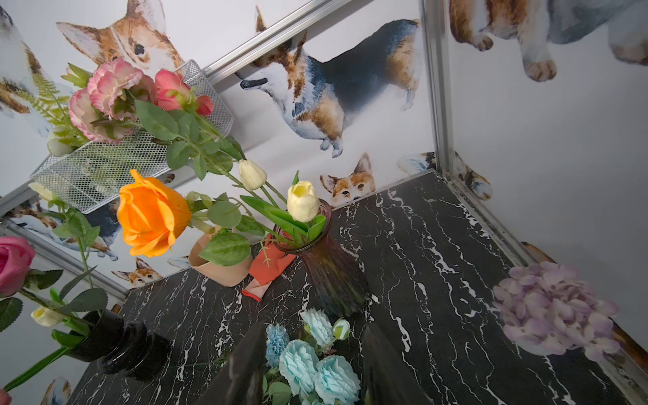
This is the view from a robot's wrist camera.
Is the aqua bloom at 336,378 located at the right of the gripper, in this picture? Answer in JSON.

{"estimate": true}

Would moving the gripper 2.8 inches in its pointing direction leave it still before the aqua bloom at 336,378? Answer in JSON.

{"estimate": true}

